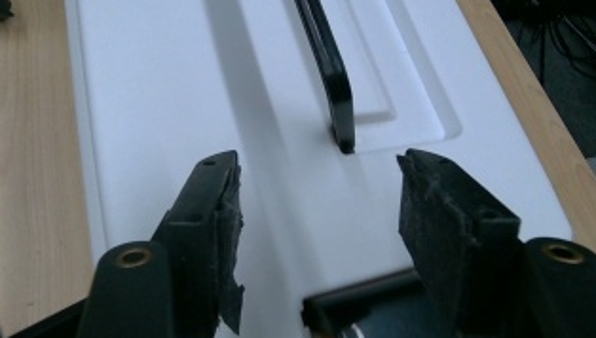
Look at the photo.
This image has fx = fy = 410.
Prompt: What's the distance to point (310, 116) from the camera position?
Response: About 0.184 m

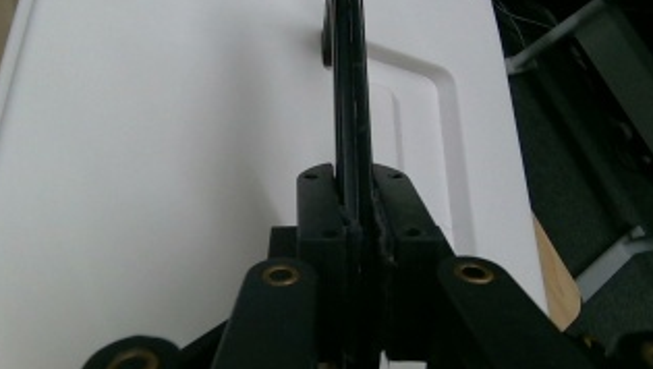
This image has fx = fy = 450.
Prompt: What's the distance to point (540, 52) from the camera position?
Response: About 1.632 m

